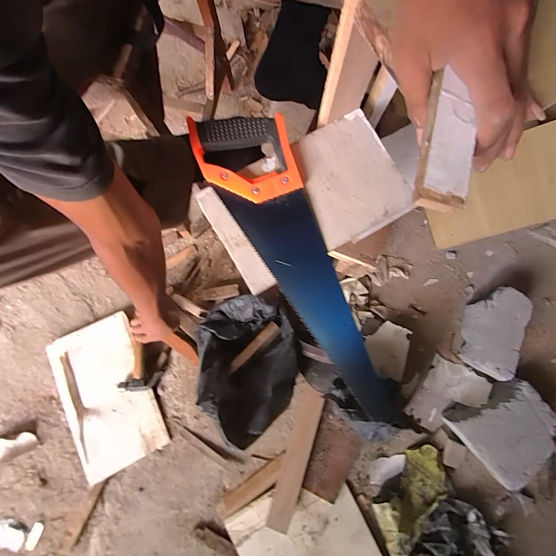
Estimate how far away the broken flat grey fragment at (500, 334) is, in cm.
72.6
